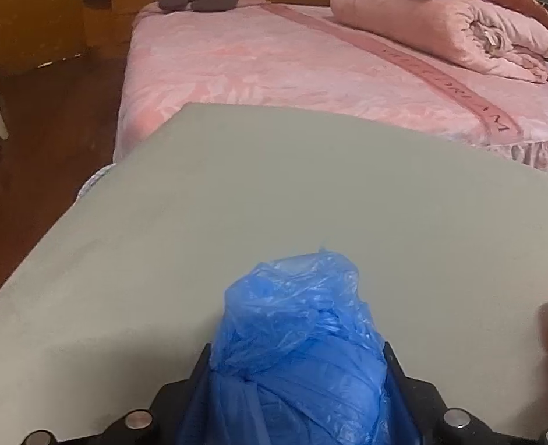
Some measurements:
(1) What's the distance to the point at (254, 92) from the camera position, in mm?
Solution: 516 mm
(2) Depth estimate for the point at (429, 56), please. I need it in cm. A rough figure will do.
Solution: 88 cm
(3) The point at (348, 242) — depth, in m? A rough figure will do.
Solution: 0.19 m
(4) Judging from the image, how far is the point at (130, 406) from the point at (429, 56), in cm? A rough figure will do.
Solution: 106 cm
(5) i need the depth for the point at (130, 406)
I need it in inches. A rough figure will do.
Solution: 5 in
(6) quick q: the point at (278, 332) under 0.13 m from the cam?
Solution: yes
